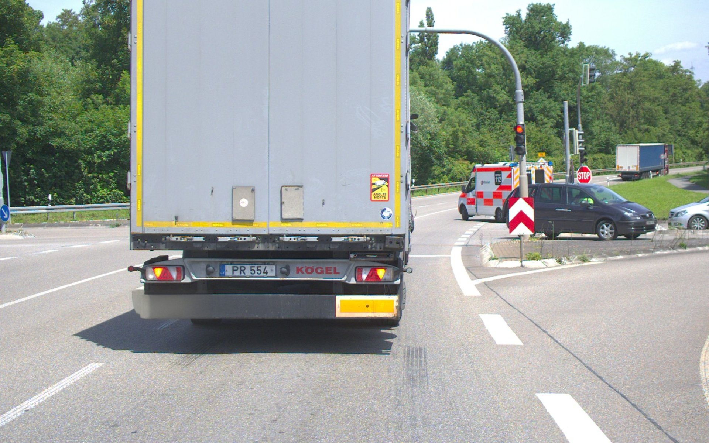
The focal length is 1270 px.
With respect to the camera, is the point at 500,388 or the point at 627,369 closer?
the point at 500,388

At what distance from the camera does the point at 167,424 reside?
8.37 m

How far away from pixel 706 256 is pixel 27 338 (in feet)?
59.8

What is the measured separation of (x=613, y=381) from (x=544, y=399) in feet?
3.82

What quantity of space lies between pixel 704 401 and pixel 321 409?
282 centimetres

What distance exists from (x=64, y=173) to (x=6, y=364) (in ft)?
178

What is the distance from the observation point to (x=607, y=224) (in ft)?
124

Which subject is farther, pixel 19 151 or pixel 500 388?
pixel 19 151

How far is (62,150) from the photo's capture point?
211 feet

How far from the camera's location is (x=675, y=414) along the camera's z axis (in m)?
8.80

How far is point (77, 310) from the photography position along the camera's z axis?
16.4 meters

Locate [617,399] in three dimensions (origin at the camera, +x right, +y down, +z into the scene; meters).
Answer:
(1.97, 1.35, 9.42)

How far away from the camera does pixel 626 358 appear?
1175 cm

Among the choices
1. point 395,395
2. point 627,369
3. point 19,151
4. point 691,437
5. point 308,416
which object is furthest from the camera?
point 19,151

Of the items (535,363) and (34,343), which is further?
(34,343)

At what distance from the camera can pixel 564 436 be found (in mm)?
7975

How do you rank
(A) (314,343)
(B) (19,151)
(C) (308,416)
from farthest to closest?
(B) (19,151) → (A) (314,343) → (C) (308,416)

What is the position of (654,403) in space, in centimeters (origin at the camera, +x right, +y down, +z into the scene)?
(220, 135, 919)

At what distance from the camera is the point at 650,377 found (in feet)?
34.3

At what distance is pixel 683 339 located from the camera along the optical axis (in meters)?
13.3

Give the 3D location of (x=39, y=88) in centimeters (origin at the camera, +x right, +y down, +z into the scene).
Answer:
(-1559, -638, 6309)

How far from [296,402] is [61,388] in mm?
1955

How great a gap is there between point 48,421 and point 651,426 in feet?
13.0
